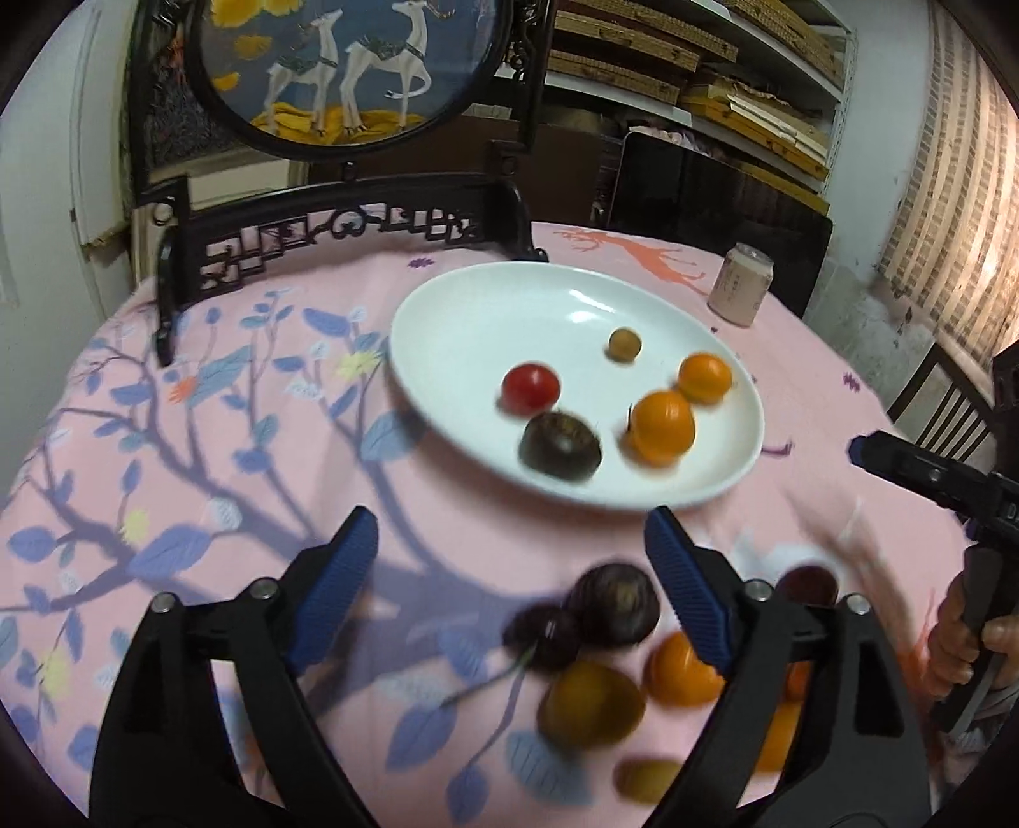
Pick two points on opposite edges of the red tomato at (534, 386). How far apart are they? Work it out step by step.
Real size ≈ 3.5 cm
Endpoints: (500, 403), (557, 375)
Size in pixels = √((557 - 500)² + (403 - 375)²) = 64 px
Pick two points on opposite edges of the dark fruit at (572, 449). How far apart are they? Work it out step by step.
Real size ≈ 4.2 cm
Endpoints: (524, 431), (601, 461)
Size in pixels = √((601 - 524)² + (461 - 431)²) = 83 px
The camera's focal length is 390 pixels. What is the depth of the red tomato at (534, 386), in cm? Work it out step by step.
Distance from the camera = focal length × real size / size in pixels = 390 × 3.5 / 64 = 21.3 cm
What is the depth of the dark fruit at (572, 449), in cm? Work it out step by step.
Distance from the camera = focal length × real size / size in pixels = 390 × 4.2 / 83 = 19.7 cm
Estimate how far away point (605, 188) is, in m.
1.003
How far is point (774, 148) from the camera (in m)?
0.885
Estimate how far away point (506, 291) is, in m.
0.320
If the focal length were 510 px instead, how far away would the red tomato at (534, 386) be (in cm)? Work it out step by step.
Distance from the camera = focal length × real size / size in pixels = 510 × 3.5 / 64 = 27.9 cm
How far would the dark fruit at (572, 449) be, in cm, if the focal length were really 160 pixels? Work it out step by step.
Distance from the camera = focal length × real size / size in pixels = 160 × 4.2 / 83 = 8.1 cm
